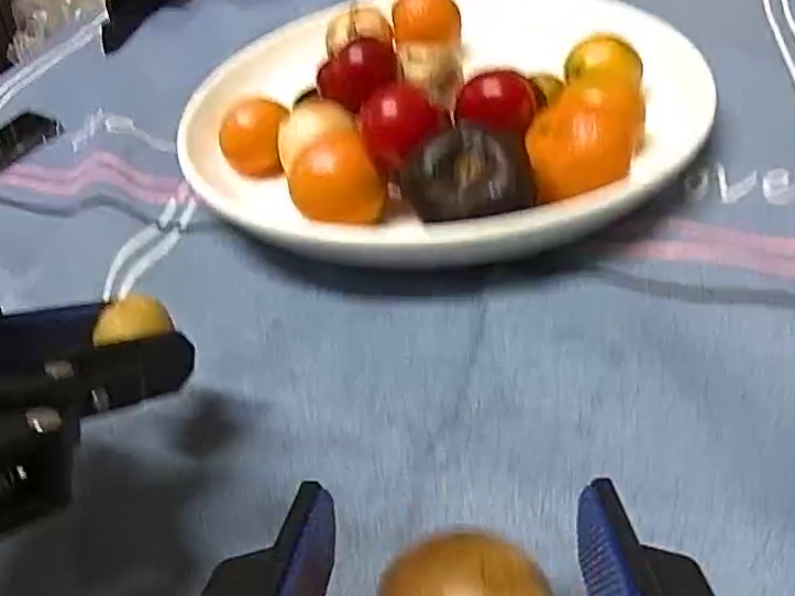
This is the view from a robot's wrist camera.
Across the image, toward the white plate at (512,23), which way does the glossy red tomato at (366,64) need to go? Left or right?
Right
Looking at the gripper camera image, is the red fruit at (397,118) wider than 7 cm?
Nope
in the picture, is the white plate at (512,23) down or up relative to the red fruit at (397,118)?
Up
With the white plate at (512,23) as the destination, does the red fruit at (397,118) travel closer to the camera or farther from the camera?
Farther
